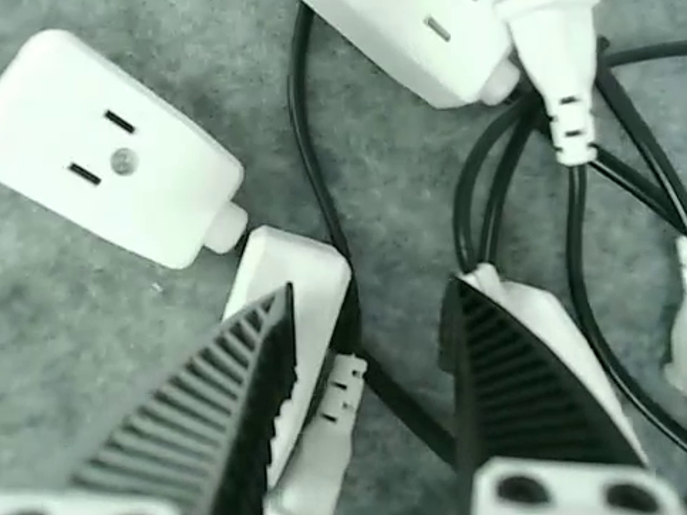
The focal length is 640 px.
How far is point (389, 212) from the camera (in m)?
0.154
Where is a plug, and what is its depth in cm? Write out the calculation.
Pixel: (67, 131)
Edge pixels: (74, 221), (160, 99)
Apparent size = √((160 − 74)² + (221 − 99)²) = 149 px
Actual size ≈ 2.8 cm
Distance = focal length × actual size ÷ apparent size = 640 × 2.8 ÷ 149 = 12.0 cm
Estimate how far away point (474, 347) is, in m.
0.102
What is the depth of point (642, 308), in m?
0.162
